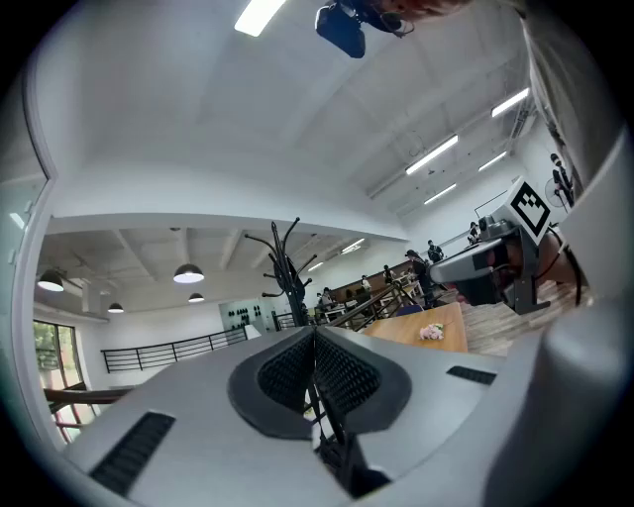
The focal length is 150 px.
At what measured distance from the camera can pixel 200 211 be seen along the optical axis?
3.261 ft

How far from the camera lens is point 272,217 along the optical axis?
146.0 centimetres

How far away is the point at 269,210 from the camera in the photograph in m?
1.476

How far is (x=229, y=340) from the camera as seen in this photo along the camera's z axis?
4.314 metres

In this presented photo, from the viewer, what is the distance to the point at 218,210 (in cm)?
110.6

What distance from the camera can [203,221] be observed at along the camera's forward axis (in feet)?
3.477
